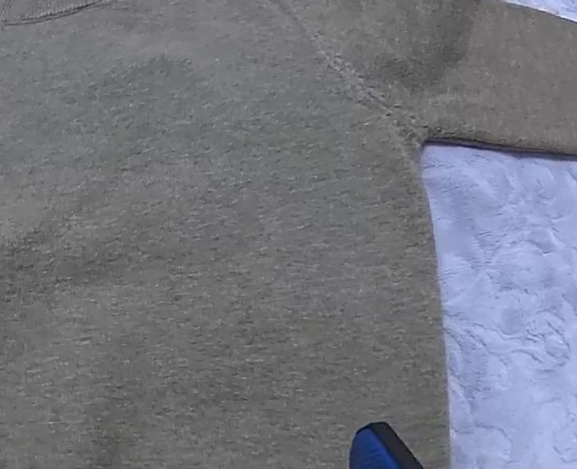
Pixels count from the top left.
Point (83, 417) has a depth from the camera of 0.21 m.
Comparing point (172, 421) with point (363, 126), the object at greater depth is point (363, 126).
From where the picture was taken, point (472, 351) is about 0.26 m away.
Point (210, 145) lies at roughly 0.27 m from the camera.
